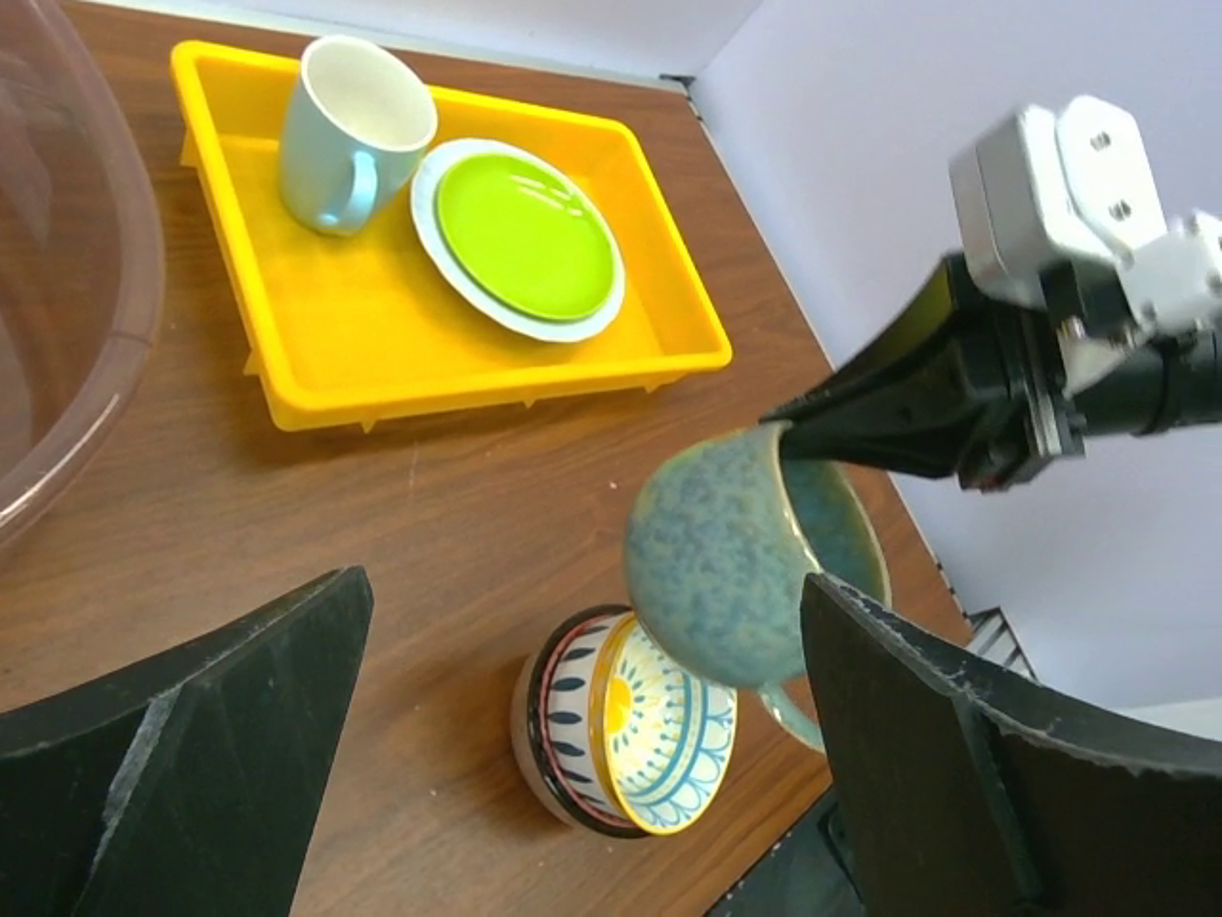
Question: If this photo were rotated 90 degrees counterclockwise, would the white cup end up nearer the bottom or top?
Answer: Bottom.

Question: If the screen darkens row by row starting at the bottom, which of the white cup or the mug goes dark first?
Answer: The mug.

Question: If a depth image from this camera shows near things brighter, would the white cup appear brighter than the mug?
Answer: No.

Question: Pulled directly away from the camera, would the mug lead the way ahead of the white cup?
Answer: No.

Question: With y measured upward from the image's bottom edge, which of the mug or the white cup comes first when sorting by y descending?
Answer: The white cup.

Question: If x runs from the photo's left edge rightward, is the mug's x minus the white cup's x positive?
Answer: Yes.

